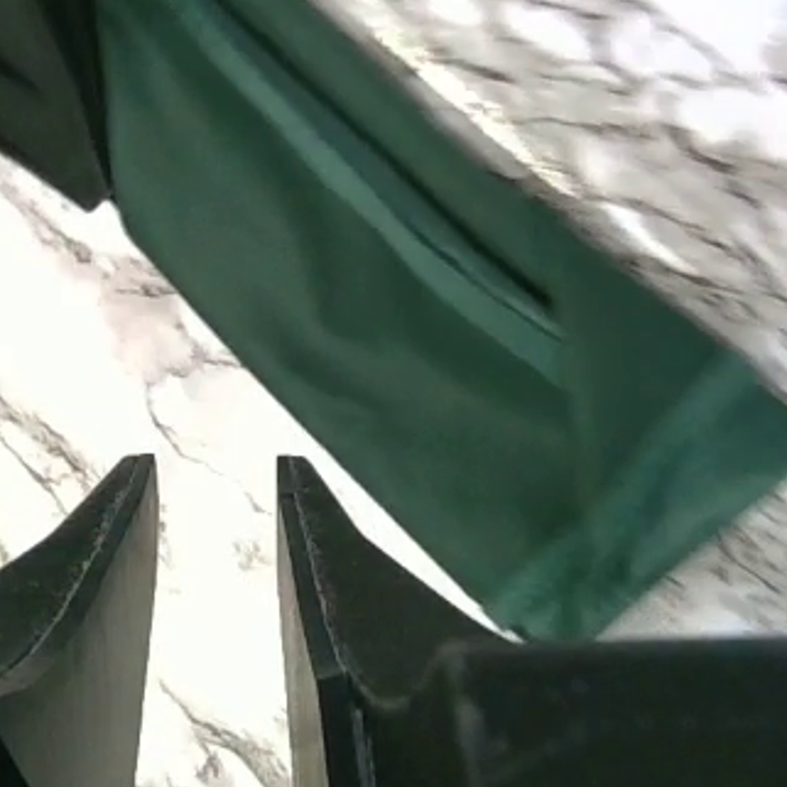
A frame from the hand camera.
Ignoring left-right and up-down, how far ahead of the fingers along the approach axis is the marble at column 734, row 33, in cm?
8.5

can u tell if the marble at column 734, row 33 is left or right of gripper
right

